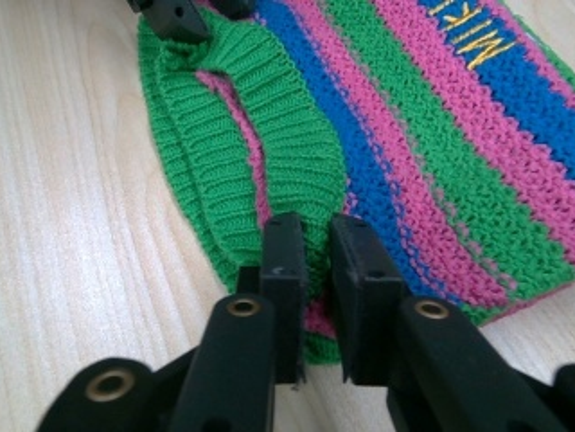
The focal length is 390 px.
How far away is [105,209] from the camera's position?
0.419 feet

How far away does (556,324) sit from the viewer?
4.54 inches

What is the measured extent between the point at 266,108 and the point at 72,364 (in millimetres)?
93

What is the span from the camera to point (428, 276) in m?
0.09

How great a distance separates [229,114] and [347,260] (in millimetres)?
66

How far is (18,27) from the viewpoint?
0.16 meters

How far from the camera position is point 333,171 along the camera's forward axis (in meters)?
0.10

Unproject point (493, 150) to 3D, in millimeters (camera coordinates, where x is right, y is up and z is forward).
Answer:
(52, 17, 100)

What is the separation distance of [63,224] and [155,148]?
3.9 centimetres

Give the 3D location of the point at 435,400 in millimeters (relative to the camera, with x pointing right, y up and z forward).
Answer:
(20, -25, 53)

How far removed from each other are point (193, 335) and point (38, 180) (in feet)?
0.26

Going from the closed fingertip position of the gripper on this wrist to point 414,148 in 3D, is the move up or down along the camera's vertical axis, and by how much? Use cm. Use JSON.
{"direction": "up", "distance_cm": 2.4}

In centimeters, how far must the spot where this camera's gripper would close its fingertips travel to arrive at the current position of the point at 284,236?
2.7

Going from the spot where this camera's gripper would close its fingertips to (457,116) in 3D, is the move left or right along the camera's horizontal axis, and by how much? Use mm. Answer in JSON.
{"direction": "right", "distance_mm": 41}

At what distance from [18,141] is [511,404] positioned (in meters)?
0.16

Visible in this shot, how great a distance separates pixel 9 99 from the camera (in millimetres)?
146

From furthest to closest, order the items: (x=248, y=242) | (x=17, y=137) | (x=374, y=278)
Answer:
1. (x=17, y=137)
2. (x=248, y=242)
3. (x=374, y=278)

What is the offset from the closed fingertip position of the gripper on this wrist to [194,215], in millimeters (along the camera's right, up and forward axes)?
(-33, 7, 3)

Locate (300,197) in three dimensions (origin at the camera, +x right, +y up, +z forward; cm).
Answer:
(0.3, 0.5, 9.9)

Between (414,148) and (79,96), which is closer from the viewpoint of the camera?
(414,148)

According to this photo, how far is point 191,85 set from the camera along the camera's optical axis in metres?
0.13

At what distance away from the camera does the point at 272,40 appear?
12.9 centimetres

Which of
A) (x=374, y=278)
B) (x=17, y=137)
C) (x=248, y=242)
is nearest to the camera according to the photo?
(x=374, y=278)

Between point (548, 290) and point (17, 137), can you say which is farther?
point (17, 137)

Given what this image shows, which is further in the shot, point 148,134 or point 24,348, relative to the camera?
point 148,134

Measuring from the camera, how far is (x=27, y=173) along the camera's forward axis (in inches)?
5.23

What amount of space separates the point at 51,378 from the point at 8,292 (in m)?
0.03
